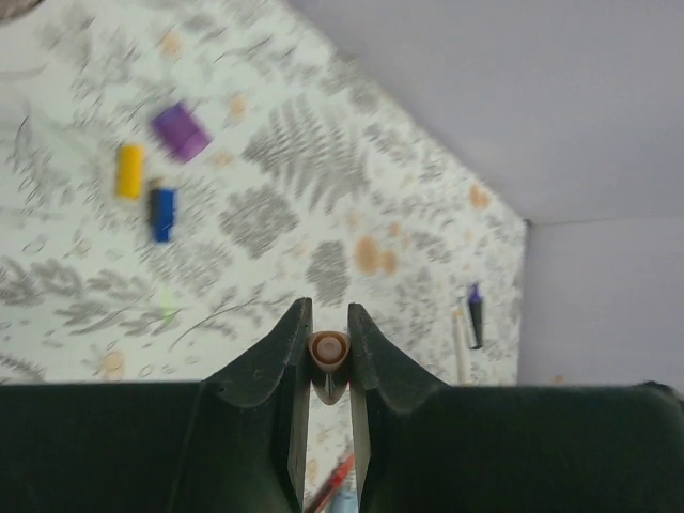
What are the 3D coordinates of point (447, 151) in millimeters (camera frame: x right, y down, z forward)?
(154, -148, 568)

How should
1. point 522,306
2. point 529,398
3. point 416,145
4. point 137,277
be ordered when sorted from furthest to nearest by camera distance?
point 522,306
point 416,145
point 137,277
point 529,398

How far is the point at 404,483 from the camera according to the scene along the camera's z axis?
0.050 metres

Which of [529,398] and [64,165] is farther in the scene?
[64,165]

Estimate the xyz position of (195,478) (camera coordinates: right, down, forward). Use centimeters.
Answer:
(-1.2, 1.8, 3.5)

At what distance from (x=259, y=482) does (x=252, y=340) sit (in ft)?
0.866

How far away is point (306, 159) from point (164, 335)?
18.6 cm

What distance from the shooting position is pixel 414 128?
50.3 cm

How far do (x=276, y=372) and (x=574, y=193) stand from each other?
29.40 inches

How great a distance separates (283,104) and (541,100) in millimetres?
297

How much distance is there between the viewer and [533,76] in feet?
1.383

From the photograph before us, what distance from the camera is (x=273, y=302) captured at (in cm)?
33.1

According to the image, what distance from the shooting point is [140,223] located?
0.828 ft

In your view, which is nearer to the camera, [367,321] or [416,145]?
[367,321]

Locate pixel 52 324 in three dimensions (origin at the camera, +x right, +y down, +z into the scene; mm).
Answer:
(-147, 33, 217)

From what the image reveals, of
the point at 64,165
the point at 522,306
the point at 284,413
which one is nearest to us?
the point at 284,413

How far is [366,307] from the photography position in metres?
0.423

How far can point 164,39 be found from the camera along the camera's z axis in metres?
0.265

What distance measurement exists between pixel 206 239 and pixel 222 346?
0.249ft

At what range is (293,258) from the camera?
349 millimetres

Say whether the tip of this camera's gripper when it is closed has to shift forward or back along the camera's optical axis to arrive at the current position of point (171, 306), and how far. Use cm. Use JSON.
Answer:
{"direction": "forward", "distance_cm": 11.7}

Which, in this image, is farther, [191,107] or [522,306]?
[522,306]

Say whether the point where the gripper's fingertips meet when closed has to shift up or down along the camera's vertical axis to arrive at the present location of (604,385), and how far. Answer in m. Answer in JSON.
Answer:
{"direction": "down", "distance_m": 0.202}

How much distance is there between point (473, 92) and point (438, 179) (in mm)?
121

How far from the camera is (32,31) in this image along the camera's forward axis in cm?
21.2

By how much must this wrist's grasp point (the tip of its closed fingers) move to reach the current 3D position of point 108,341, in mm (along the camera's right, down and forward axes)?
(-127, 28, 88)

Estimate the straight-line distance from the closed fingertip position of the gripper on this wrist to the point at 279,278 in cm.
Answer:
19.2
